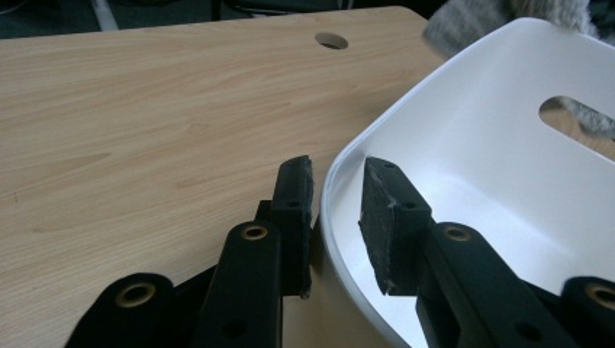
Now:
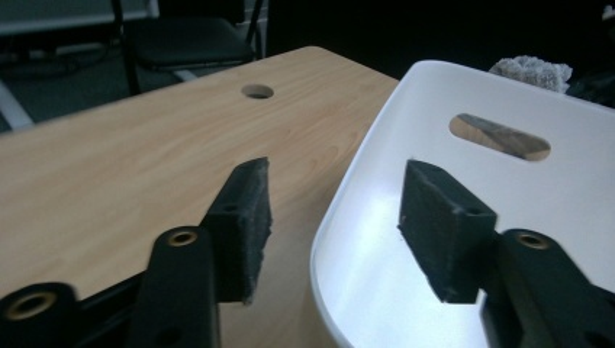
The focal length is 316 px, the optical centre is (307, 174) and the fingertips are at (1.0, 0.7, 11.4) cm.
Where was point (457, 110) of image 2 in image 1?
[554, 92]
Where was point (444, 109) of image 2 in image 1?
[536, 88]
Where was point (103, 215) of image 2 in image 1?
[155, 123]
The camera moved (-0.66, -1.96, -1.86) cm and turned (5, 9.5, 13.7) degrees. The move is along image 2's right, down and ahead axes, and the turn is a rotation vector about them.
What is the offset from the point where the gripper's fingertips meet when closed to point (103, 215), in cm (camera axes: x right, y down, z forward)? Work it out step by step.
Same point in image 1: (155, 123)
Lens distortion: small
Corrected for the turn = (155, 123) rotated by (-5, -9.5, -13.7) degrees = (80, 195)
Parallax in x = 80 - 103 = -23 px
Pixels from centre = 80 - 307 = -227 px
Depth = (focal length · move right - pixels from centre · move ahead) / parallax = (316 · (-0.66) - (-227) · (-1.86)) / (-23) = (-208.56 - 422.22) / (-23) = -630.78 / (-23) = 27.4 cm
Right of the camera ≈ -17.9 cm
Down from the camera ≈ 3.6 cm
From the fingertips = (right, down, depth) - fingertips = (-17.9, 3.6, 27.4) - (1.0, 0.7, 11.4) = (-18.9, 2.9, 16.0) cm
Would the fingertips close on that exact spot? no
